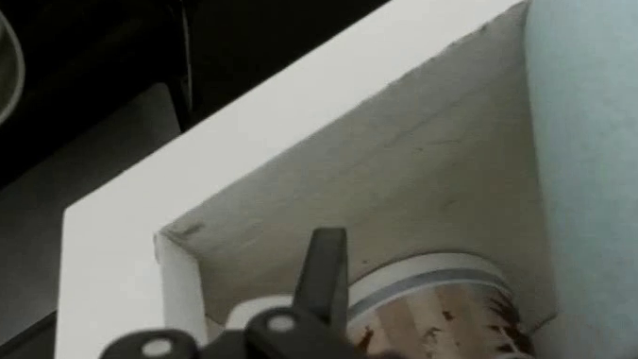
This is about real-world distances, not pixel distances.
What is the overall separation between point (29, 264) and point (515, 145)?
50.8 centimetres

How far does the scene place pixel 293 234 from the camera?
0.239 metres

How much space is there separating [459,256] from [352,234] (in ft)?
0.149

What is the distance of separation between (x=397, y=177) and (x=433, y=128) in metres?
0.022

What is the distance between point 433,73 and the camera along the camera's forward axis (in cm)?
20.7

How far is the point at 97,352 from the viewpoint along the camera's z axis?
8.07 inches

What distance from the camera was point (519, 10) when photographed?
199mm

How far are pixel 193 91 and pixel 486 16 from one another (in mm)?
287

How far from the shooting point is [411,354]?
0.768 feet

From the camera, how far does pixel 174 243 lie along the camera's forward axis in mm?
229

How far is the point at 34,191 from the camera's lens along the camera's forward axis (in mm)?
668

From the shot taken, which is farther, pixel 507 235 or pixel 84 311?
pixel 507 235

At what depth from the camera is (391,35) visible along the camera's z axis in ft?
0.714

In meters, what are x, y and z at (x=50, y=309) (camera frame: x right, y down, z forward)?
(-0.213, 0.104, 0.590)

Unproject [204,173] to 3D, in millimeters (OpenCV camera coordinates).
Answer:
(-36, -2, 227)

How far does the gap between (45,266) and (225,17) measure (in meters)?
0.314

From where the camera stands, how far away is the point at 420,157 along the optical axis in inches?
9.01

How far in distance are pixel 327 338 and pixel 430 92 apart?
0.385ft

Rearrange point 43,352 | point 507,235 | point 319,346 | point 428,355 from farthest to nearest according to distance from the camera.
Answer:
point 43,352
point 507,235
point 428,355
point 319,346

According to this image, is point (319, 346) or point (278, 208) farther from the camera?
point (278, 208)

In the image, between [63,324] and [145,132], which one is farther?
[145,132]

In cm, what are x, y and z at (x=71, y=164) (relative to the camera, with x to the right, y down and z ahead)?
(-22.1, -1.3, 65.9)

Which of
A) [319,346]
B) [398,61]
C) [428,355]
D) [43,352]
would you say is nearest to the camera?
[319,346]
